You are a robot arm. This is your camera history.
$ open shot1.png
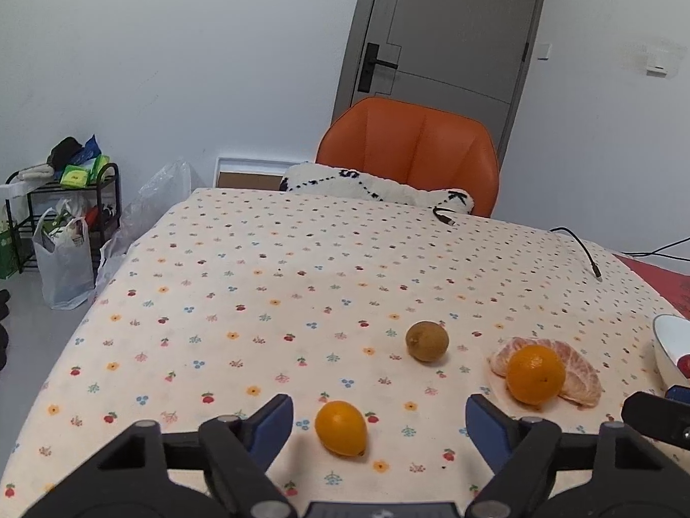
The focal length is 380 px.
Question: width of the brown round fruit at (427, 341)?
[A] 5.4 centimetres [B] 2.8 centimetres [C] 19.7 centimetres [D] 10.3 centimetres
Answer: B

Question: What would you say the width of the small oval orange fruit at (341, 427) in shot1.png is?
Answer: 2.5 centimetres

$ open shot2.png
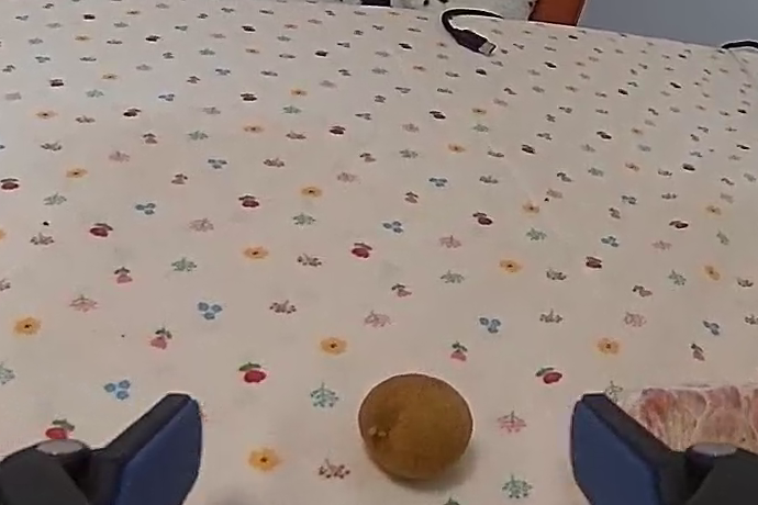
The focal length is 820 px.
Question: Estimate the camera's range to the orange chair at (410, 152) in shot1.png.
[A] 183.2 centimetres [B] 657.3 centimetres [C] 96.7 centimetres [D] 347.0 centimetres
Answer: C

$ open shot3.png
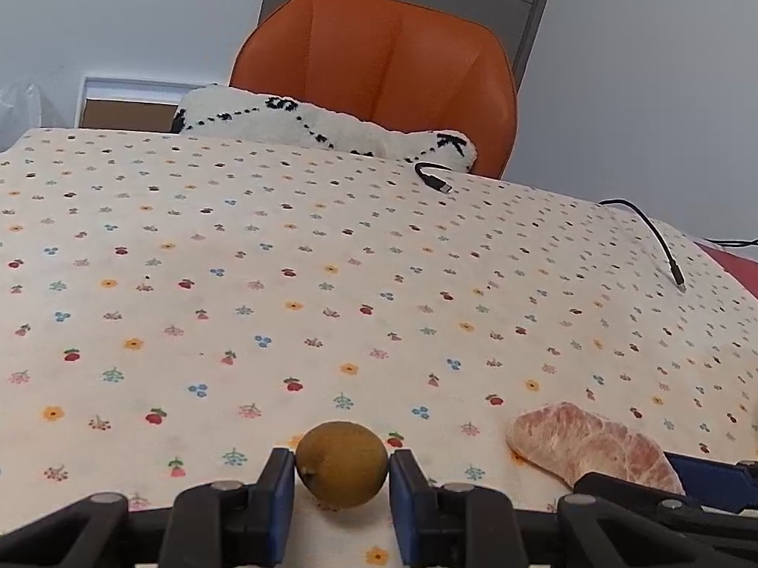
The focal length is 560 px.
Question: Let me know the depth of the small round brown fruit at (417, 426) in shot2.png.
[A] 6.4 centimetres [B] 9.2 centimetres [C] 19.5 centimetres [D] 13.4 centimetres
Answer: C

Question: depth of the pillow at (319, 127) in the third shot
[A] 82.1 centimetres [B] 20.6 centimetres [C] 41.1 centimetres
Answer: A

